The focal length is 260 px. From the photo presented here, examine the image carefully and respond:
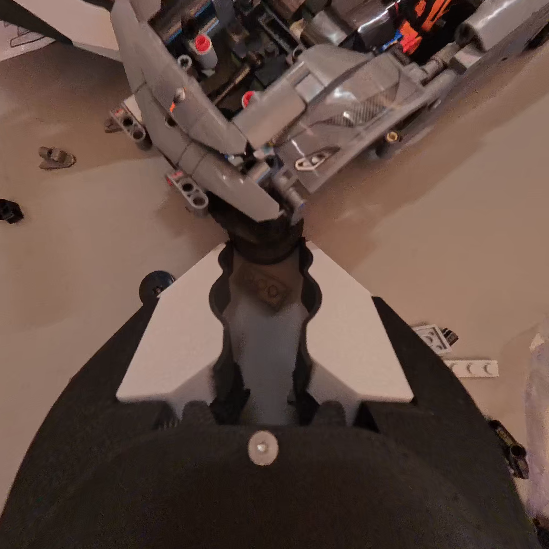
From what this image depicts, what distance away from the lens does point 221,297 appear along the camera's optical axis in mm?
103

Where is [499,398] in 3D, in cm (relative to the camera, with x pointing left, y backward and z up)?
(-11.3, -13.8, -6.2)

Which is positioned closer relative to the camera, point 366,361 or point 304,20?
point 366,361

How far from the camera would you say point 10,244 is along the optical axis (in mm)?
169

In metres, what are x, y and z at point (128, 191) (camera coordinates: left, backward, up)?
(0.097, -0.168, 0.056)

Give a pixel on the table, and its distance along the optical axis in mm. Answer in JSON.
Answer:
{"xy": [459, 226], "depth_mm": 150}

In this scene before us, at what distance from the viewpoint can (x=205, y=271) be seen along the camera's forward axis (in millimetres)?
104

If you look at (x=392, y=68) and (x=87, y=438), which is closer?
(x=87, y=438)

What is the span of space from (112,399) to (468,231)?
7.07 inches

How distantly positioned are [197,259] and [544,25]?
0.221 metres

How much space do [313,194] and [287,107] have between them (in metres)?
0.072

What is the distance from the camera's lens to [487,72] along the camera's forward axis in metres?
0.158

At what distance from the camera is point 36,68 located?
7.26 inches

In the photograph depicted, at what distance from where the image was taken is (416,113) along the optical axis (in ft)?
0.383

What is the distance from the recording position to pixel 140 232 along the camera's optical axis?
16.4 cm

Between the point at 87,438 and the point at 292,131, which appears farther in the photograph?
the point at 292,131

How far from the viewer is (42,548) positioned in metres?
0.038

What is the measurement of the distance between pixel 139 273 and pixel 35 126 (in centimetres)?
13.9
